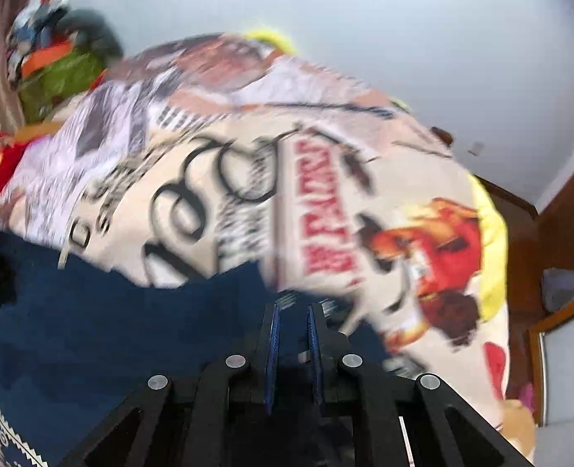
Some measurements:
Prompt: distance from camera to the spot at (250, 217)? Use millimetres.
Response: Around 177 mm

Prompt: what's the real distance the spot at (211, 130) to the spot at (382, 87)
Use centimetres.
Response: Around 116.9 cm

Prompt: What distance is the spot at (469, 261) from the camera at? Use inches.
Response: Around 8.6 in

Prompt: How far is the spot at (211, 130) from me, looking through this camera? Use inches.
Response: Around 10.4 in

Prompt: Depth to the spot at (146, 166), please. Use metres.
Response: Around 0.215 m

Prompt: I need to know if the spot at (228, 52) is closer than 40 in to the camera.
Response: Yes

